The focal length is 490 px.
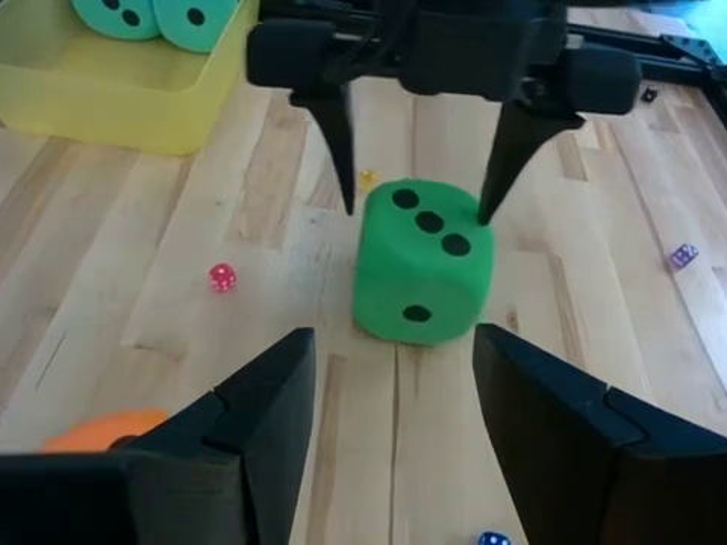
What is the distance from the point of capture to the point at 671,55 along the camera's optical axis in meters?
0.594

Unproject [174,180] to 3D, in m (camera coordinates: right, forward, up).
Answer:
(-0.152, 0.393, 0.074)

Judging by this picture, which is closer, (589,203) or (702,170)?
(589,203)

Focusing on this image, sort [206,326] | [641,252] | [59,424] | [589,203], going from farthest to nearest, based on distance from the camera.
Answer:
[589,203]
[641,252]
[206,326]
[59,424]

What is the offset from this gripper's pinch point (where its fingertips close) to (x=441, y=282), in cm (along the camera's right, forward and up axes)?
(3.4, 16.3, 1.3)

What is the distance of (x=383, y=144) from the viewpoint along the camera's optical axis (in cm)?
45.3

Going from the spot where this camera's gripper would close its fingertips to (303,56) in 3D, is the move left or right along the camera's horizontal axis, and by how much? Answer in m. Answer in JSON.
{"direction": "left", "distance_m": 0.036}

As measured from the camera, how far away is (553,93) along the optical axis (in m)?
0.241

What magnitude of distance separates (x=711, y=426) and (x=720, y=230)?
0.202 m

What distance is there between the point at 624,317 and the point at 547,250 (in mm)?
75

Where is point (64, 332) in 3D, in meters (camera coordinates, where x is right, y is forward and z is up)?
(-0.188, 0.304, -0.038)

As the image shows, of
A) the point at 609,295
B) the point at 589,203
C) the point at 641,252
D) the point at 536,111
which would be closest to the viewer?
the point at 536,111

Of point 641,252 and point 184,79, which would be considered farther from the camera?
point 184,79

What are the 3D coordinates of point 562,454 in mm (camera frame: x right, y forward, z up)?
(28, 70, -26)

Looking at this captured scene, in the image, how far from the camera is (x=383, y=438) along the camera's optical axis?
0.949 ft

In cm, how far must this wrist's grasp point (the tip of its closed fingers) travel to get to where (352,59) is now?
16.4

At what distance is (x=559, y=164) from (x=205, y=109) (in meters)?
0.325

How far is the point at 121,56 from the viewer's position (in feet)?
1.592

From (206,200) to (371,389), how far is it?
0.198 meters

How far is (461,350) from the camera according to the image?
33.1cm

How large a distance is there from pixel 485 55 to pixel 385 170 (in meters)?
0.256

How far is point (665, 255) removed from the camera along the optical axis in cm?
41.0

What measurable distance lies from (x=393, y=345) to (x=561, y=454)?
258 mm

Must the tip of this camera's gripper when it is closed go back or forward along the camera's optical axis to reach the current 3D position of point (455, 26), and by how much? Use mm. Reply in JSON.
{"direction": "forward", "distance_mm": 62}

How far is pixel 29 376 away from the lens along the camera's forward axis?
285mm

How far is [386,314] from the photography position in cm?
30.2
